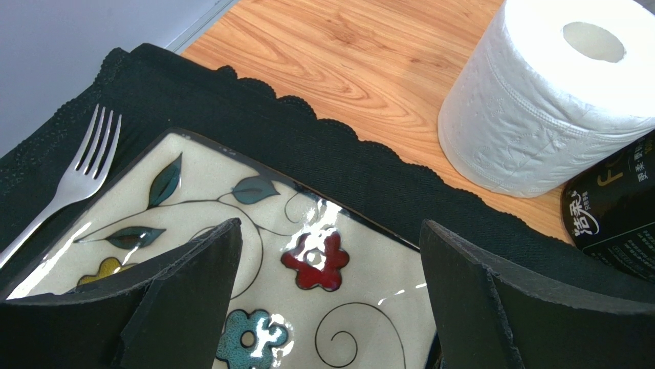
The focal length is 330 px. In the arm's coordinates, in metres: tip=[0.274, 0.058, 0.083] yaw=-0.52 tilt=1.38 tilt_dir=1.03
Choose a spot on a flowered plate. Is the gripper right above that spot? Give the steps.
Flowered plate: pixel (330, 309)
Spot straight below the gripper: (320, 264)
Gap right in the image: about 0.006 m
Gap up in the image: about -0.025 m
Image right, in the arm's axes = (cos(yaw), sin(yaw)) = (cos(-0.52), sin(-0.52)) = (0.868, -0.497)
Image up, in the arm's axes = (-sin(yaw), cos(yaw)) = (0.497, 0.868)
Move = gap right * image right + gap up * image up = 0.006 * (0.868, -0.497) + (-0.025) * (0.497, 0.868) = (-0.007, -0.025) m
New position = tip + move = (0.274, 0.058) + (-0.007, -0.025) = (0.267, 0.033) m
Distance to move = sqrt((-0.007)^2 + (-0.025)^2) = 0.026 m
Lined up (within 0.02 m)? 0.026 >= 0.02, so no
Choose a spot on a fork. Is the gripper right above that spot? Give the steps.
Fork: pixel (85, 175)
Spot straight below the gripper: (320, 264)
Gap right in the image: about -0.157 m
Gap up in the image: about 0.055 m
Image right, in the arm's axes = (cos(yaw), sin(yaw)) = (cos(-0.52), sin(-0.52)) = (0.868, -0.497)
Image up, in the arm's axes = (-sin(yaw), cos(yaw)) = (0.497, 0.868)
Move = gap right * image right + gap up * image up = -0.157 * (0.868, -0.497) + 0.055 * (0.497, 0.868) = (-0.109, 0.126) m
New position = tip + move = (0.274, 0.058) + (-0.109, 0.126) = (0.165, 0.184) m
Distance to move = sqrt((-0.109)^2 + 0.126^2) = 0.167 m
Lined up (within 0.02 m)? 0.167 >= 0.02, so no
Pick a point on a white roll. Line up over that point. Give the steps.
White roll: pixel (549, 103)
Spot straight below the gripper: (320, 264)
Gap right in the image: about 0.114 m
Gap up in the image: about 0.070 m
Image right, in the arm's axes = (cos(yaw), sin(yaw)) = (cos(-0.52), sin(-0.52)) = (0.868, -0.497)
Image up, in the arm's axes = (-sin(yaw), cos(yaw)) = (0.497, 0.868)
Move = gap right * image right + gap up * image up = 0.114 * (0.868, -0.497) + 0.070 * (0.497, 0.868) = (0.134, 0.004) m
New position = tip + move = (0.274, 0.058) + (0.134, 0.004) = (0.408, 0.062) m
Distance to move = sqrt(0.134^2 + 0.004^2) = 0.134 m
Lined up already (within 0.02 m)? 0.134 >= 0.02, so no
